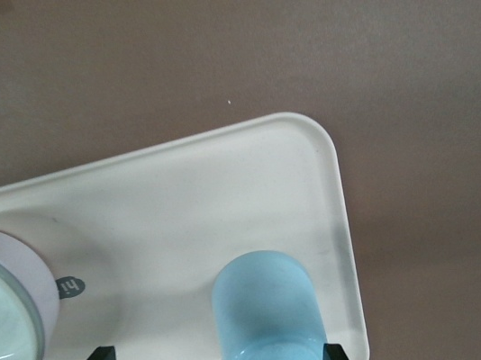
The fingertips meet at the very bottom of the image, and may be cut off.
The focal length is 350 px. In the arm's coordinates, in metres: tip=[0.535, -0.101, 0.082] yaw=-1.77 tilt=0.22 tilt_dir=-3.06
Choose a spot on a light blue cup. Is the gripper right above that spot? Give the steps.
Light blue cup: at (270, 330)
Where the gripper would land: (220, 274)
Gap right in the image ≈ 0.025 m
Gap up in the image ≈ 0.003 m
Image right, in the arm's axes = (cos(yaw), sin(yaw)) = (cos(-1.77), sin(-1.77)) = (-0.198, -0.980)
Image up, in the arm's axes = (-sin(yaw), cos(yaw)) = (0.980, -0.198)
Move = gap right * image right + gap up * image up = 0.025 * (-0.198, -0.980) + 0.003 * (0.980, -0.198) = (-0.002, -0.025) m
Goal = tip + move = (0.535, -0.101) + (-0.002, -0.025) = (0.533, -0.126) m
Length of the move = sqrt((-0.002)^2 + (-0.025)^2) = 0.025 m
Lined up (within 0.02 m)? 0.025 >= 0.02, so no
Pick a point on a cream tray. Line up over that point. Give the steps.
Cream tray: at (336, 179)
Where the gripper would land: (220, 274)
Gap right in the image ≈ 0.080 m
Gap up in the image ≈ 0.062 m
Image right, in the arm's axes = (cos(yaw), sin(yaw)) = (cos(-1.77), sin(-1.77)) = (-0.198, -0.980)
Image up, in the arm's axes = (-sin(yaw), cos(yaw)) = (0.980, -0.198)
Move = gap right * image right + gap up * image up = 0.080 * (-0.198, -0.980) + 0.062 * (0.980, -0.198) = (0.045, -0.091) m
Goal = tip + move = (0.535, -0.101) + (0.045, -0.091) = (0.580, -0.192) m
Length of the move = sqrt(0.045^2 + (-0.091)^2) = 0.102 m
Lined up to begin with (within 0.02 m)? 0.102 >= 0.02, so no
